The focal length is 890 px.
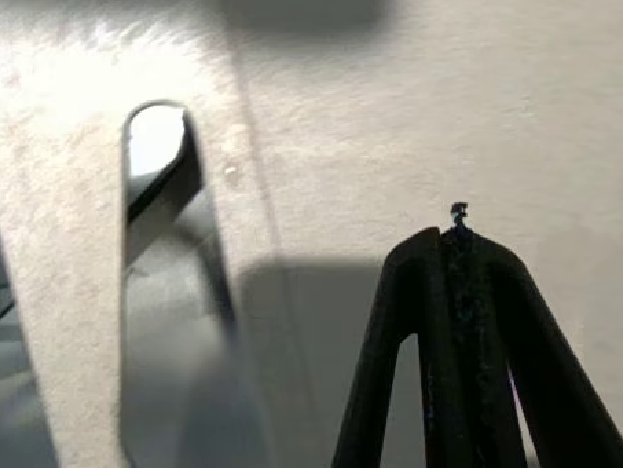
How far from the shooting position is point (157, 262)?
0.217 metres

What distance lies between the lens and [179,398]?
8.65 inches

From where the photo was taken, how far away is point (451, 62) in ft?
0.702

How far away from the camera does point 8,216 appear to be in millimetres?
208

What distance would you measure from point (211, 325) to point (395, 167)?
0.194 ft

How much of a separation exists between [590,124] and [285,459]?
11.1 centimetres

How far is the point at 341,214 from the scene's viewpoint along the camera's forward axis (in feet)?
0.698

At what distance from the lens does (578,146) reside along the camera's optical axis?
0.216 m

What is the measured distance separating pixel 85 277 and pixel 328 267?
5.6 centimetres

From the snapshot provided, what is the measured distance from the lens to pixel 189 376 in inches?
8.64

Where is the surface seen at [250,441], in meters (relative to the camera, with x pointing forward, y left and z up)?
(0.216, 0.015, -0.051)

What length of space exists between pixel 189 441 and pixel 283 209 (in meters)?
0.063

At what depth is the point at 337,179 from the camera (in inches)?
8.38

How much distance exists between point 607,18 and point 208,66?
0.097 meters

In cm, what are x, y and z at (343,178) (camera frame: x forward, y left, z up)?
(21.3, -0.8, 1.3)

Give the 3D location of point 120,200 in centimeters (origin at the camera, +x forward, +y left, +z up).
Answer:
(21.0, 4.4, 0.7)

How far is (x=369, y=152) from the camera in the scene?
8.39 inches

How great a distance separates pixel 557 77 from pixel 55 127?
0.119 meters
